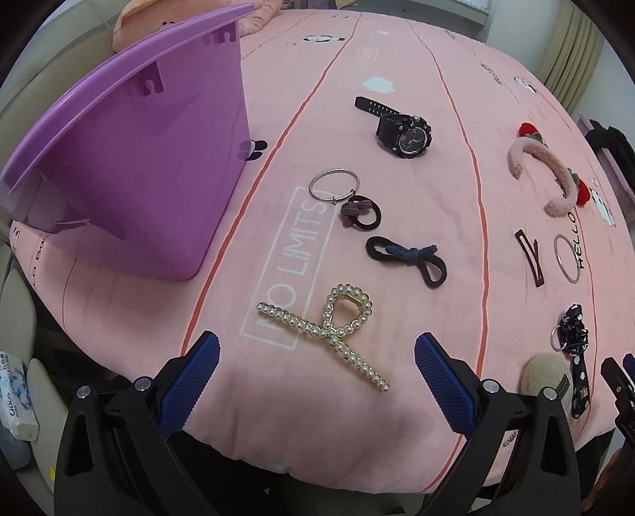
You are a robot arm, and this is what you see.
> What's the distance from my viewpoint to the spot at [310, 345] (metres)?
about 0.178 m
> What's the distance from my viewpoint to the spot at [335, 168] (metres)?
about 0.252 m
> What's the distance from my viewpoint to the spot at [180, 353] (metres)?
about 0.175 m
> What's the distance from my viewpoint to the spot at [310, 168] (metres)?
about 0.253 m
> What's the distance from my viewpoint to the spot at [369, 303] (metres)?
about 0.176 m
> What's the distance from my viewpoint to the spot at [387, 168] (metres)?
about 0.252 m
